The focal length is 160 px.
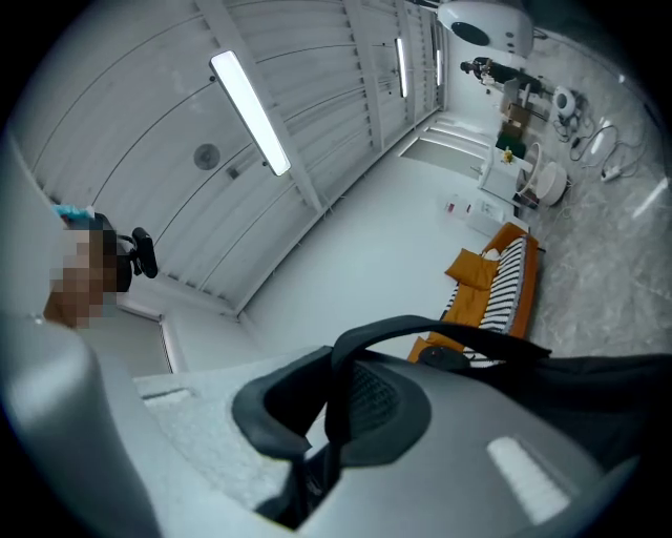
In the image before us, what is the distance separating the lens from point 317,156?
200.3cm

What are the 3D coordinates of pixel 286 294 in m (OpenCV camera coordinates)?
(-0.714, 0.373, 2.138)

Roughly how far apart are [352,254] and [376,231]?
492 millimetres

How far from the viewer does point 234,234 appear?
1702 millimetres

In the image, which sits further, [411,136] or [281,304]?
[411,136]

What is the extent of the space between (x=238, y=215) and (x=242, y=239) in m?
0.304

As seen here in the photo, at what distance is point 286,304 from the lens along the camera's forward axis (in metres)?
2.072

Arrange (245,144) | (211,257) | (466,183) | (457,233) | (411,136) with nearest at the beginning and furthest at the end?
(245,144), (211,257), (457,233), (466,183), (411,136)

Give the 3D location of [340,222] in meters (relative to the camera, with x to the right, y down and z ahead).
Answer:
(0.057, -0.726, 2.437)

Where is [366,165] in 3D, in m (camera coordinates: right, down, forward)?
(0.562, -1.935, 2.646)

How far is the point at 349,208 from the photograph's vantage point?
2.528 m

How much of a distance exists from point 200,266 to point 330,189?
2219mm

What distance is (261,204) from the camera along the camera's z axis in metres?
1.789

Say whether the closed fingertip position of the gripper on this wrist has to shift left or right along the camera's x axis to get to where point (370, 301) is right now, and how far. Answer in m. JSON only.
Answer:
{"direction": "right", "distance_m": 0.391}

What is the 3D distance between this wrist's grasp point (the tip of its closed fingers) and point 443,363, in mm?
1285

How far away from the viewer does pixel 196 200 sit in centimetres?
118.2

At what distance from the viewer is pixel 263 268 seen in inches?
84.77

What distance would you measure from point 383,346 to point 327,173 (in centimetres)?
256.1

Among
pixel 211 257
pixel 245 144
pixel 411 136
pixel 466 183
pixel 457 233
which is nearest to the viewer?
pixel 245 144

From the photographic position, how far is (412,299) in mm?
1668

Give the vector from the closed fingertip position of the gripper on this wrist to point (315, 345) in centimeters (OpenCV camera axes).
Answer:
(-24.6, 85.1, 163.1)

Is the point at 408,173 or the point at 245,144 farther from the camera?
the point at 408,173

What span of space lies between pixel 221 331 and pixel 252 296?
78.9cm

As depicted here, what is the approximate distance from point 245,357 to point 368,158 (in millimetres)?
3808

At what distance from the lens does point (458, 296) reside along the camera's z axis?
1.386 meters

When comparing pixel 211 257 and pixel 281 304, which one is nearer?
pixel 211 257

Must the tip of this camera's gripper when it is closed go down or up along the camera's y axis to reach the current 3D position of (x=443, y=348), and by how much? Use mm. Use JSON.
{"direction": "down", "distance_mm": 559}
